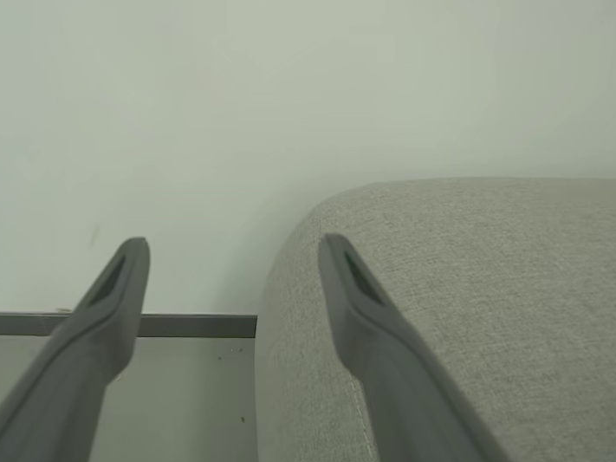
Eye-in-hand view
Of the point at [556, 392] and the point at [382, 26], the more remote from the camera is the point at [382, 26].
The point at [608, 72] appears at a camera distance of 44 cm.
Comparing the point at [187, 393] and the point at [453, 46], the more distant object is the point at [187, 393].
